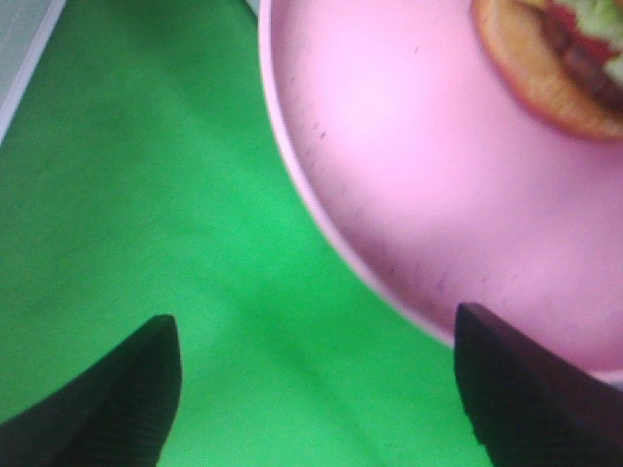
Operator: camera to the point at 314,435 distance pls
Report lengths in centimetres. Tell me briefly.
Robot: Along the camera's viewing axis, the point at 314,435 is 23.0 cm out.
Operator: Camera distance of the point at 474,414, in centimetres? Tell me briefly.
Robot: From where the picture was taken, the point at 474,414 is about 11.4 cm away.
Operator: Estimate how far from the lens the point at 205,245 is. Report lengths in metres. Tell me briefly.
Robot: The z-distance from the camera to the point at 205,245 is 0.222 m.
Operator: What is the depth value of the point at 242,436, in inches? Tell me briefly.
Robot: Relative to the camera, the point at 242,436 sits at a depth of 8.9 in.
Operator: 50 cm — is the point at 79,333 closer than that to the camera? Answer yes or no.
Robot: Yes
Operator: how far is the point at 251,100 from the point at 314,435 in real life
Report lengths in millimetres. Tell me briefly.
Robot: The 3D distance between the point at 314,435 and the point at 251,100 comes to 156 mm.
